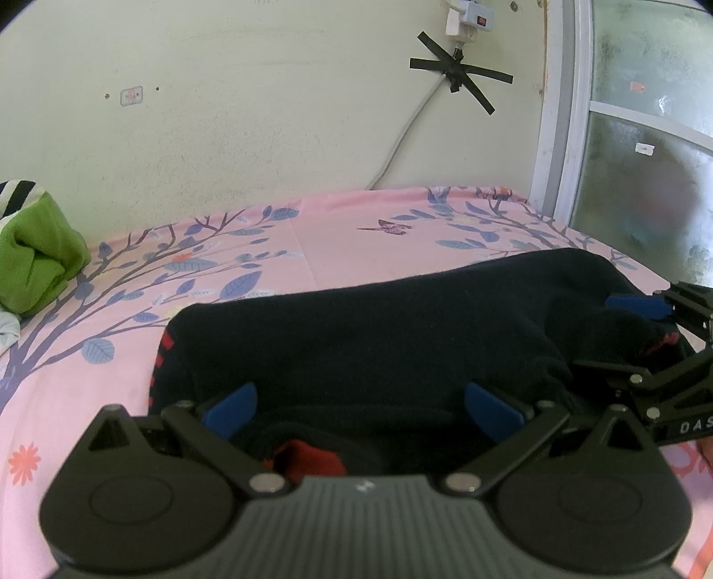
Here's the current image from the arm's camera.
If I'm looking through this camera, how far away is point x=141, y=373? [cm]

About 18.2 centimeters from the camera.

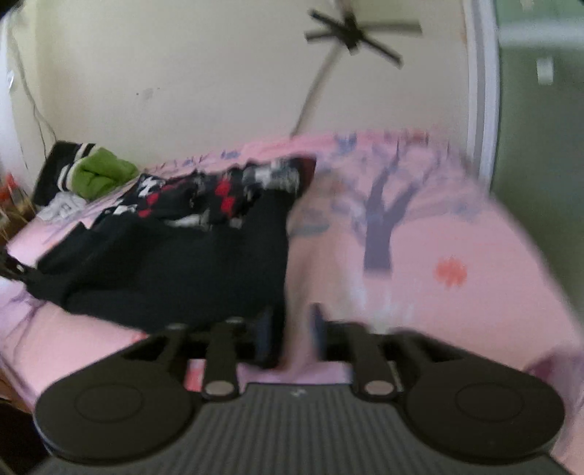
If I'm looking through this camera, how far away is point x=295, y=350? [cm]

About 15.8 centimeters from the camera.

